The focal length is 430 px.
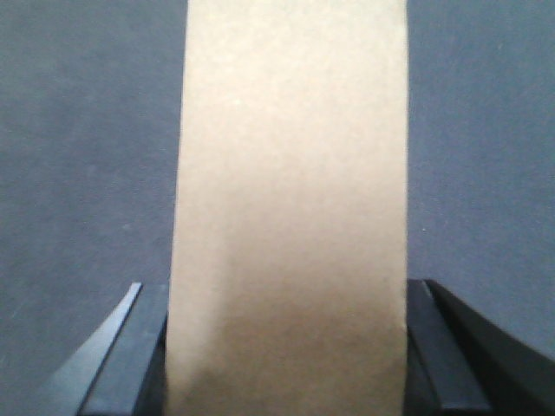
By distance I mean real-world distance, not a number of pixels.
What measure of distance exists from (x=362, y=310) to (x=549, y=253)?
34.3 centimetres

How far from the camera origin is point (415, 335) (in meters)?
0.084

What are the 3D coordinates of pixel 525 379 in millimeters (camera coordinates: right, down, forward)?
(37, 27, 64)

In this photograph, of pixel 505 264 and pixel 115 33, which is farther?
pixel 115 33

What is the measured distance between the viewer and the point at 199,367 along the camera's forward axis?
0.085 m

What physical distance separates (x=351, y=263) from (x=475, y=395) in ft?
0.097

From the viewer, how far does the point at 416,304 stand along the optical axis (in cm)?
9.3

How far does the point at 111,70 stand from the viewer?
0.490 metres

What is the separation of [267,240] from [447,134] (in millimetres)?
380

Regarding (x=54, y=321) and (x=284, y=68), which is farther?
(x=54, y=321)

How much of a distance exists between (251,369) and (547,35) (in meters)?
0.539

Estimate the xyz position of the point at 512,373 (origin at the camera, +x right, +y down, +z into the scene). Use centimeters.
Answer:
(3.6, 2.7, 6.6)

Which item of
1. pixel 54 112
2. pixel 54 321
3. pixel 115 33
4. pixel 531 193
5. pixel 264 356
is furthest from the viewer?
pixel 115 33

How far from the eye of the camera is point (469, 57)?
0.467m

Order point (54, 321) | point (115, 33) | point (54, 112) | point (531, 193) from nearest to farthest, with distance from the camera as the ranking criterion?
point (54, 321)
point (531, 193)
point (54, 112)
point (115, 33)

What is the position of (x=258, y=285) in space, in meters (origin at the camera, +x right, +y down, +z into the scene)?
(-0.004, 0.018, 0.084)

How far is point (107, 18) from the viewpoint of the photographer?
0.537 metres

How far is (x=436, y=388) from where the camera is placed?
0.072 meters

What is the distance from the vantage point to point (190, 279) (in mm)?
86

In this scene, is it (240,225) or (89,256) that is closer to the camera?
(240,225)

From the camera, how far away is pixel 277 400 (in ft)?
0.278

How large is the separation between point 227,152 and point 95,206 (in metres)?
0.346

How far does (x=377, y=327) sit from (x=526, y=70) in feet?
1.532
